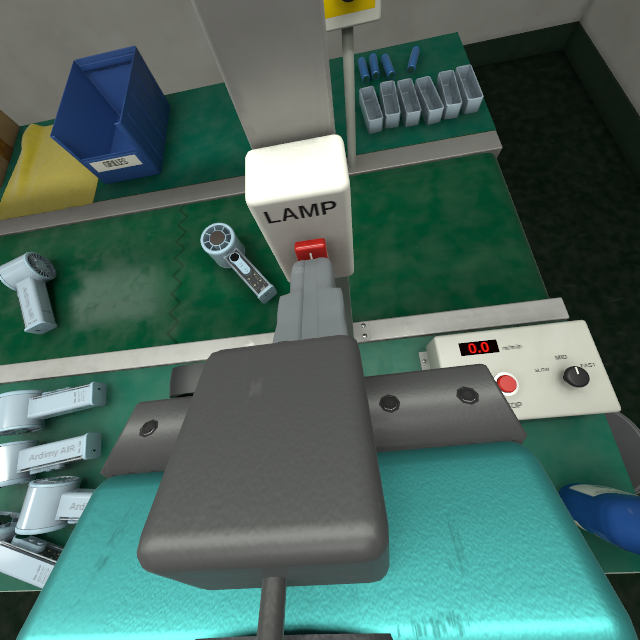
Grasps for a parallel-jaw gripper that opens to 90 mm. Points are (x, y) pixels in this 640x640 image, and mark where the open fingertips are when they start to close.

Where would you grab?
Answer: [[228, 273], [253, 256]]

